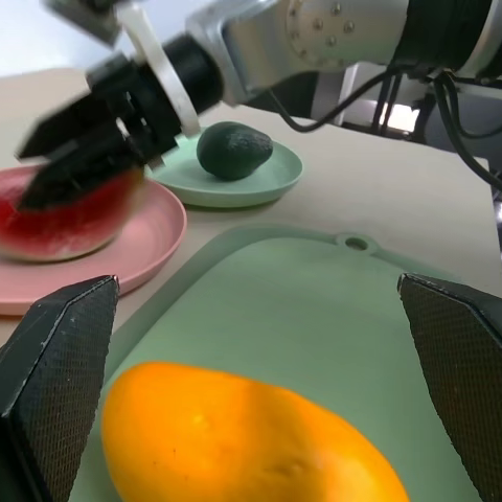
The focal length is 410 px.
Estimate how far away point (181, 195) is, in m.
0.36
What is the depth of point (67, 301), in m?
0.08
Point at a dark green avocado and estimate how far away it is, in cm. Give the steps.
Position in the image: (233, 150)
Edges: (218, 179), (246, 125)
Apparent size = √((246 - 218)² + (179 - 125)²) = 61 px
Physical size ≈ 6.0 cm
Depth = focal length · physical size / apparent size = 410 · 6.0 / 61 = 40.3 cm
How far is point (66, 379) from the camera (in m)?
0.07
